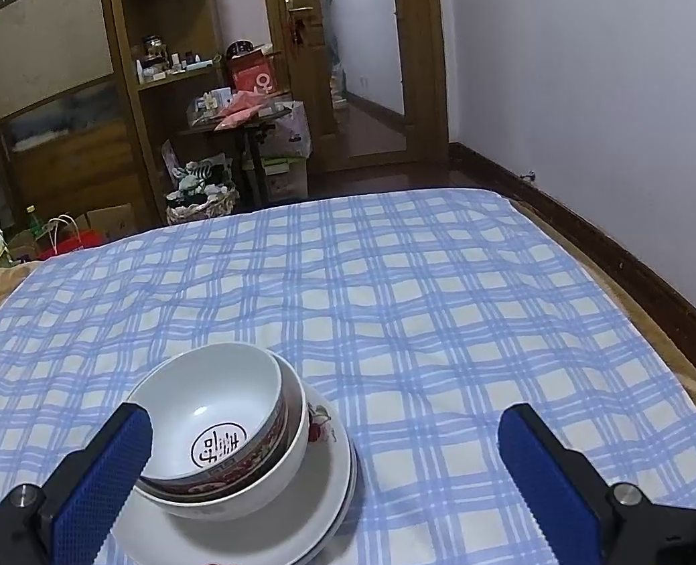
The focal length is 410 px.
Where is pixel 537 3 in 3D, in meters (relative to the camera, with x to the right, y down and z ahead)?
(0.749, -1.075, 1.205)

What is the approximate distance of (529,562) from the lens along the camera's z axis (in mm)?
192

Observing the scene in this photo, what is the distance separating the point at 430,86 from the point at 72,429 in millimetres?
2261

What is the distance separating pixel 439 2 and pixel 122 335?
2.239 m

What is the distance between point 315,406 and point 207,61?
1616 mm

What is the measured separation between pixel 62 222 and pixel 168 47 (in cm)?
88.8

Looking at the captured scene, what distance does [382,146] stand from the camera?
7.478 feet

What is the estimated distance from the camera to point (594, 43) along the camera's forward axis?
1.016m

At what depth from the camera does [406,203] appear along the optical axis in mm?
653

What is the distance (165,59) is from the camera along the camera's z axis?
1411mm

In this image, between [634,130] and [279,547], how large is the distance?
1.357 m

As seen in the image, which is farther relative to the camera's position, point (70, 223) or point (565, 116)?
point (565, 116)

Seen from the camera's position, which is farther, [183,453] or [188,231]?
[188,231]

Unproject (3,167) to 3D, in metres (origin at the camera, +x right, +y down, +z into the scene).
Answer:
(-1.476, -0.508, 1.270)

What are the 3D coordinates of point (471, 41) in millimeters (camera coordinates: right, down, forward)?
(644, -1227, 1788)

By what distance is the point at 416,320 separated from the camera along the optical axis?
40.6 cm

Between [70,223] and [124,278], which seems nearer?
[124,278]

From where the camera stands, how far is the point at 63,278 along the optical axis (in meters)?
0.588

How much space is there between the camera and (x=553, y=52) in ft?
4.067

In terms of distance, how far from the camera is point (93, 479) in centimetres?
6.6

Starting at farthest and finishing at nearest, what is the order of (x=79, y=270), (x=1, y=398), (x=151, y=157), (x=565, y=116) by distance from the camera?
(x=151, y=157) → (x=565, y=116) → (x=79, y=270) → (x=1, y=398)

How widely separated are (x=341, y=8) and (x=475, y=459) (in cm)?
220.8

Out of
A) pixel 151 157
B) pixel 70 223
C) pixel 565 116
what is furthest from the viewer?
pixel 151 157
